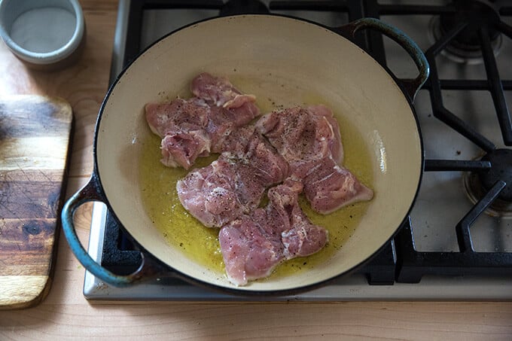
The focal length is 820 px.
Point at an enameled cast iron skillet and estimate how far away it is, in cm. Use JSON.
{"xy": [263, 75], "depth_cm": 88.6}
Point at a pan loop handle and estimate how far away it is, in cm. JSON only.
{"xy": [80, 251], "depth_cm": 69.9}
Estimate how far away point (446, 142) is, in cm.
86.0
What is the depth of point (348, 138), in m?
0.857
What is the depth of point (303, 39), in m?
0.862
